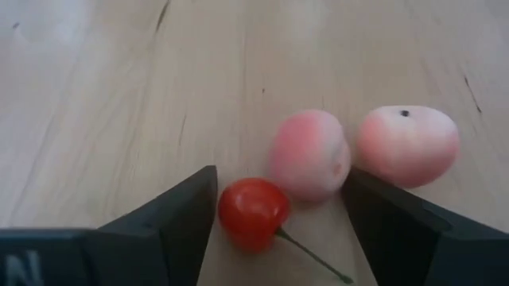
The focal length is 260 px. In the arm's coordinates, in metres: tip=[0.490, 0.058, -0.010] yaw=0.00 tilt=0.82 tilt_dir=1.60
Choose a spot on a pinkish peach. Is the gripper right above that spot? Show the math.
Pinkish peach: pixel (308, 155)
Going straight down, the gripper lands at: (279, 185)
Offset right in the picture: about 0.008 m
Offset up in the picture: about 0.002 m
Picture right, in the arm's axes = (cos(yaw), sin(yaw)) = (cos(0.00), sin(0.00)) = (1.000, 0.000)
Picture up, in the arm's axes = (-sin(yaw), cos(yaw)) = (0.000, 1.000)
Move = offset right * picture right + offset up * picture up = 0.008 * (1.000, 0.000) + 0.002 * (0.000, 1.000) = (0.008, 0.002) m
New position = tip + move = (0.490, 0.058) + (0.008, 0.002) = (0.498, 0.060) m
Length of the move = sqrt(0.008^2 + 0.002^2) = 0.008 m
Lined up (within 0.02 m)? 0.008 < 0.02, so yes
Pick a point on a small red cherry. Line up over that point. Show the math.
Small red cherry: pixel (254, 210)
Going straight down, the gripper lands at: (279, 185)
Offset right in the picture: about -0.010 m
Offset up in the picture: about -0.015 m
Picture right, in the arm's axes = (cos(yaw), sin(yaw)) = (cos(0.00), sin(0.00)) = (1.000, 0.000)
Picture up, in the arm's axes = (-sin(yaw), cos(yaw)) = (0.000, 1.000)
Move = offset right * picture right + offset up * picture up = -0.010 * (1.000, 0.000) + (-0.015) * (0.000, 1.000) = (-0.010, -0.015) m
New position = tip + move = (0.490, 0.058) + (-0.010, -0.015) = (0.480, 0.043) m
Length of the move = sqrt((-0.010)^2 + (-0.015)^2) = 0.018 m
Lined up before the move (within 0.02 m)? 0.018 < 0.02, so yes
